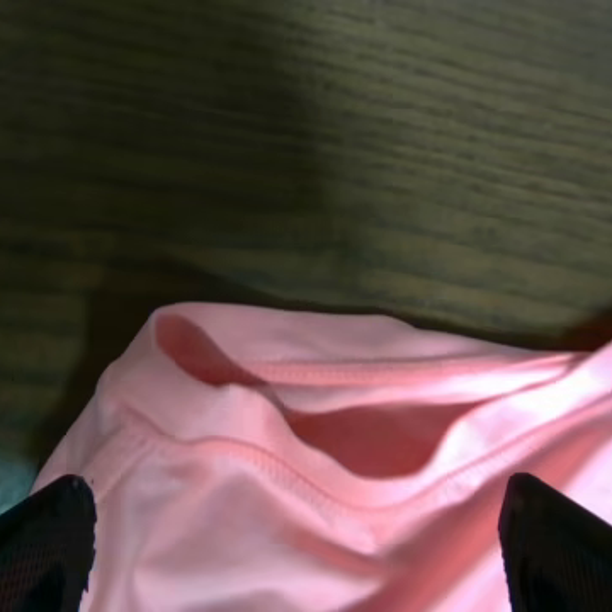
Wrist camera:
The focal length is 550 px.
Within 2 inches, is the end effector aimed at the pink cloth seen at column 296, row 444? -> yes
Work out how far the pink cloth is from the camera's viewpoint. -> 5.9 inches
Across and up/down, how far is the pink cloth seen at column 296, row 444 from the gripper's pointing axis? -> 0.1 inches to the right and 1.1 inches down
